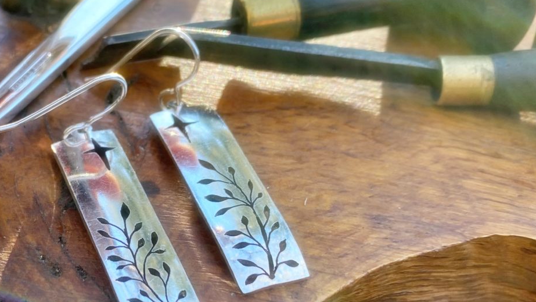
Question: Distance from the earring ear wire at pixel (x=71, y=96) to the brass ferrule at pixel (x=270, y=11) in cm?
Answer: approximately 4.3 cm

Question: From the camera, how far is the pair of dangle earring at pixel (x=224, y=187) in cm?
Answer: approximately 16.9 cm

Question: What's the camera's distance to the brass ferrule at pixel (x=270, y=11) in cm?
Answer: approximately 18.8 cm

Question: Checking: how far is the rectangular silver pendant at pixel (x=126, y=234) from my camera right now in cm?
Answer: approximately 16.2 cm

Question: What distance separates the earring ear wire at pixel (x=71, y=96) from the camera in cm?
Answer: approximately 17.3 cm

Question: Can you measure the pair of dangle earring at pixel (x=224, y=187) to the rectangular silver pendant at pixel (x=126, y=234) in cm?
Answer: approximately 1.9 cm

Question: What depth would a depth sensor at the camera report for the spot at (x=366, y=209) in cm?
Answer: approximately 17.0 cm

